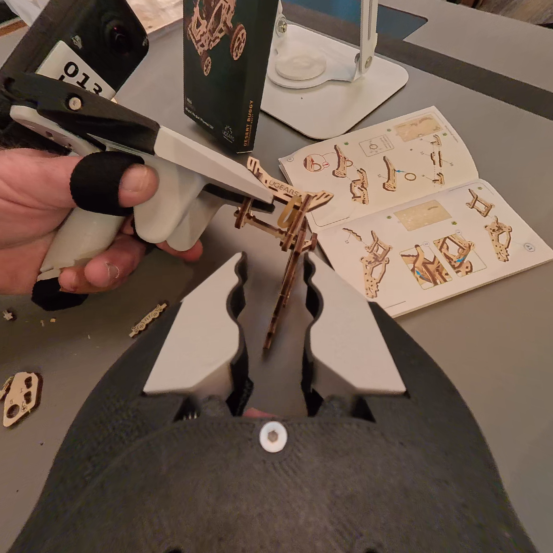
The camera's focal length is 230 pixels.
From the viewpoint of this photo, the spot at <33, 283> is 0.15 m away.
From the viewpoint of this photo, the upright dark box at pixel <225, 69> is 0.20 m away.
In the real scene, the upright dark box at pixel <225, 69> and the spot at <123, 483> are separated by 0.27 m, point to point.
Relative to the camera, the spot at <316, 279> sits at a depth of 0.11 m.
Taking depth into account, the thin laser-cut wooden strip at pixel <283, 294> and the spot at <60, 251> are 0.14 m apart.
